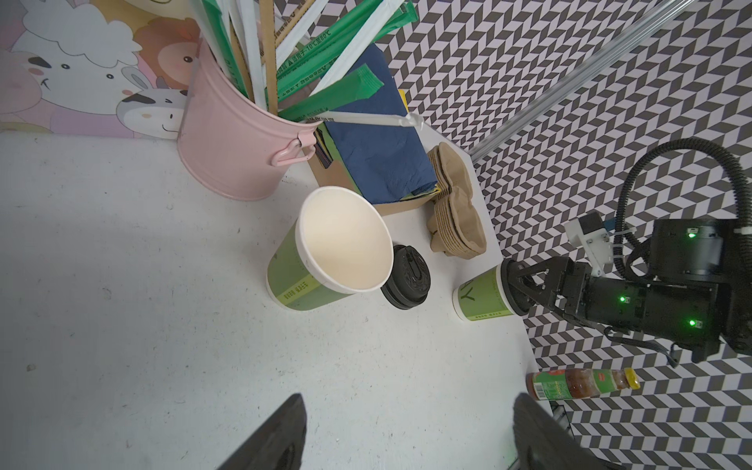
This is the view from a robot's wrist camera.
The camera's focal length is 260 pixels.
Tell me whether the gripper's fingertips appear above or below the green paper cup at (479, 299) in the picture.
In the picture, the gripper's fingertips are below the green paper cup at (479, 299).
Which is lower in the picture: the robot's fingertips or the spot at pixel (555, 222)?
In the picture, the robot's fingertips appear lower than the spot at pixel (555, 222).
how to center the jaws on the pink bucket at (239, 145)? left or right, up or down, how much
Correction is 13.1 centimetres to the left and 6.4 centimetres up.
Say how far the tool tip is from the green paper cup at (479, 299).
approx 38.2 centimetres
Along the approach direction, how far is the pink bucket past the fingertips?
That'd be 16.7 centimetres.
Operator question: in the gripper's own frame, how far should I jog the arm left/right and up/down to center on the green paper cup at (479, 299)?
The alignment correction needed for the green paper cup at (479, 299) in the gripper's frame is 13.7 centimetres to the right and 18.2 centimetres down.
